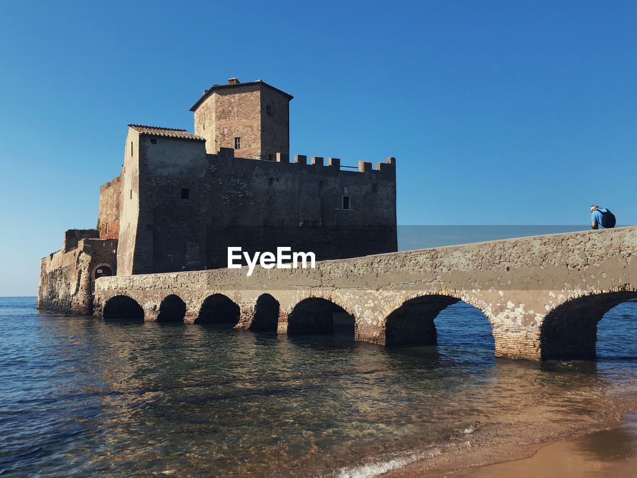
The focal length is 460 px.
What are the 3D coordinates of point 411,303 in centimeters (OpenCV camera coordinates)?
(280, 194, 1379)

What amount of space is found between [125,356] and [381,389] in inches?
357

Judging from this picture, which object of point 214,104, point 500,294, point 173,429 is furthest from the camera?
point 214,104

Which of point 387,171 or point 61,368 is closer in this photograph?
point 61,368

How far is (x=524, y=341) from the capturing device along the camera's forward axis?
35.3 feet

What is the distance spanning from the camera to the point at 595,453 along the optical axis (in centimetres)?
537

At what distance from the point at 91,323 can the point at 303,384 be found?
72.2 ft

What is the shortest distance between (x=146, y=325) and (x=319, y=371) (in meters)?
16.5

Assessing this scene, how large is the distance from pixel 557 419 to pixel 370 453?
10.2 ft

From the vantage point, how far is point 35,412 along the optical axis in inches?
325

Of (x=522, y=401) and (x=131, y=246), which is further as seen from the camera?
(x=131, y=246)

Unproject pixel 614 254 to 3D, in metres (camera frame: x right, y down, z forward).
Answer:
(5.85, 0.31, 9.06)

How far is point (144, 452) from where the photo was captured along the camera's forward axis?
19.6ft

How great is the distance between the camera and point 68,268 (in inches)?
1468

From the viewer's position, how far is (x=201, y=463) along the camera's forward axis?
5547 mm

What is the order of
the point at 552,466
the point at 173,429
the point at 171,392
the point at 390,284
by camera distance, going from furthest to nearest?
1. the point at 390,284
2. the point at 171,392
3. the point at 173,429
4. the point at 552,466

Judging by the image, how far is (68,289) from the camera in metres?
36.7

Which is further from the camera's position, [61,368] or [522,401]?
[61,368]

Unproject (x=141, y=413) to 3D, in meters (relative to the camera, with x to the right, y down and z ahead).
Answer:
(-3.04, 3.01, 7.89)

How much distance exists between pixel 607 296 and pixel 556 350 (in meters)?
2.04

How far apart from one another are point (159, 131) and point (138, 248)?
8238 millimetres

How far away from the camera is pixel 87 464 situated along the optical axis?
5.64 m

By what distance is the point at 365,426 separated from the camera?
22.2 ft
